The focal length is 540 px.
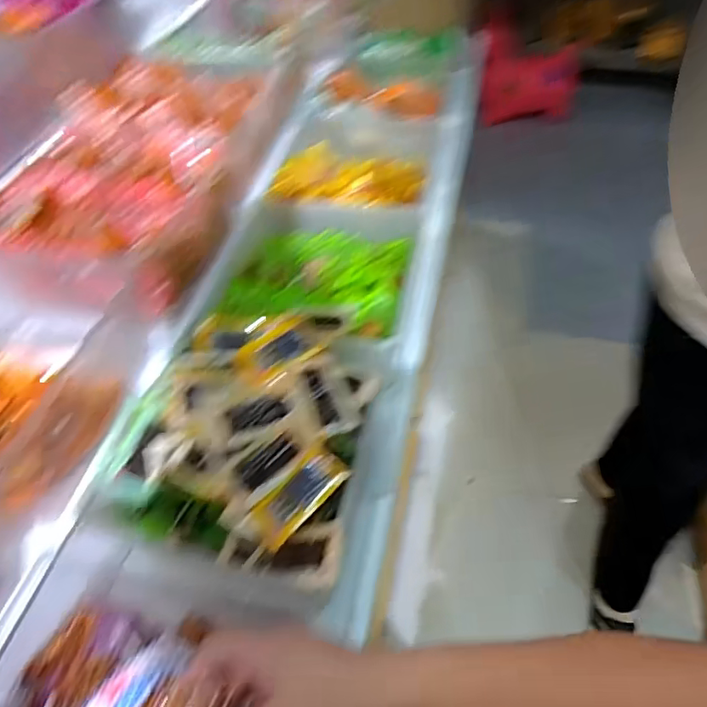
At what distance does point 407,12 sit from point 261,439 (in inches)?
51.96

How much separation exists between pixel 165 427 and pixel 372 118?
2.793ft

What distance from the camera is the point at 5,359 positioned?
2.073 feet

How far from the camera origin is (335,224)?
3.017ft

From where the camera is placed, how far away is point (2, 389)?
61.8cm

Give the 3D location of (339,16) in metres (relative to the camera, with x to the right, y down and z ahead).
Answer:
(-0.037, -0.859, 1.373)

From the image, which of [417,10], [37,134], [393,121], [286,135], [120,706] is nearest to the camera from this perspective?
[120,706]

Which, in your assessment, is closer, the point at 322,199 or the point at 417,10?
the point at 322,199

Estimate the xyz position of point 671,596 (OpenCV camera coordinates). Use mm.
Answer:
(742, 568, 1250)

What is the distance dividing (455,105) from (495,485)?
3.098ft

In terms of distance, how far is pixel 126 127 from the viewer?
840mm

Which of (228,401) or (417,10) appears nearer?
(228,401)

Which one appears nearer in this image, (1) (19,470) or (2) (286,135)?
(1) (19,470)

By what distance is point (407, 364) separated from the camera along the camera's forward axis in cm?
83.4

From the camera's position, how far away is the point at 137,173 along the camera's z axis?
79.5 centimetres

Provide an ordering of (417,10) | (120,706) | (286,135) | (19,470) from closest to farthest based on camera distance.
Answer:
(120,706), (19,470), (286,135), (417,10)

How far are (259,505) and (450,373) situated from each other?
45.68 inches

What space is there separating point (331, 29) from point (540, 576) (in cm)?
145.3

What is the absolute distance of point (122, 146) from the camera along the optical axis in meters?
0.787

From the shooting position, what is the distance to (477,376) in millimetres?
1416

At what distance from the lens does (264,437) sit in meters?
0.602

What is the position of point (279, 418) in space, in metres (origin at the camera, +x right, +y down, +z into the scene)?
(-0.085, 0.075, 0.619)

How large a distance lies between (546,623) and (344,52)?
4.840ft
